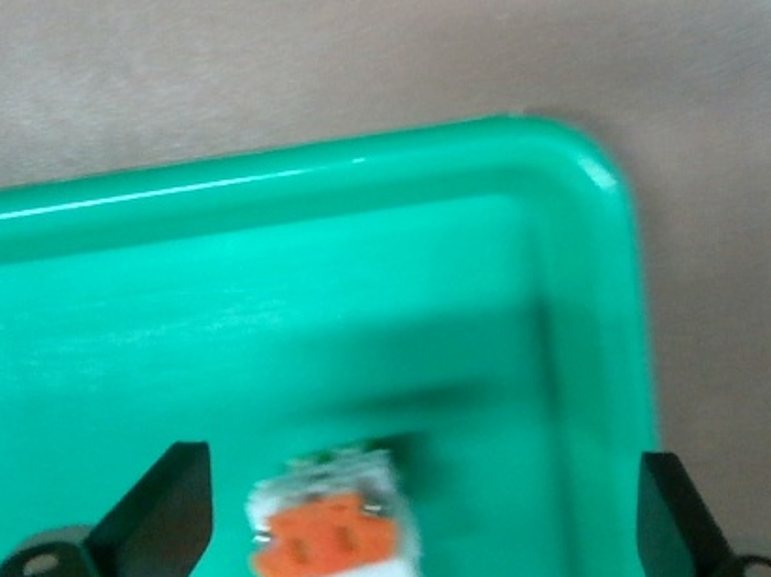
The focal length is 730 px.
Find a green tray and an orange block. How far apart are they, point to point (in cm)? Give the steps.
Green tray: at (92, 325), depth: about 19.7 cm
Orange block: at (336, 549), depth: about 17.8 cm
Difference across the image: about 8.8 cm
Depth difference = 19.7 - 17.8 = 1.9 cm
Straight-line distance = sqrt(difference across the image^2 + depth difference^2) = sqrt(8.8^2 + 1.9^2) = 9.0 cm
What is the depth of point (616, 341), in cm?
17.9
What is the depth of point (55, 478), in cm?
20.4
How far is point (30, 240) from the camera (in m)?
0.18
